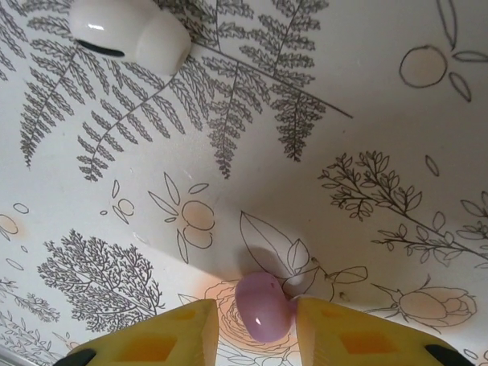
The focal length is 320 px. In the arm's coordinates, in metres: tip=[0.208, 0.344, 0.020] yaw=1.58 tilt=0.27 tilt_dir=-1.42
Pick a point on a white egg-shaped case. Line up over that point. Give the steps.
White egg-shaped case: pixel (128, 30)
Where the gripper would land: (258, 312)
Error right in the image ≈ -0.025 m
Error up in the image ≈ 0.075 m
Image right, in the arm's axes = (cos(yaw), sin(yaw)) = (cos(1.58), sin(1.58)) = (-0.009, 1.000)
Image up, in the arm's axes = (-sin(yaw), cos(yaw)) = (-1.000, -0.009)
Move = error right × image right + error up × image up = -0.025 × (-0.009, 1.000) + 0.075 × (-1.000, -0.009) = (-0.075, -0.026) m
New position = tip + move = (0.208, 0.344) + (-0.075, -0.026) = (0.133, 0.318) m
Distance to move = √((-0.075)² + (-0.026)²) = 0.079 m
Already lined up (within 0.02 m)? 0.079 ≥ 0.02, so no
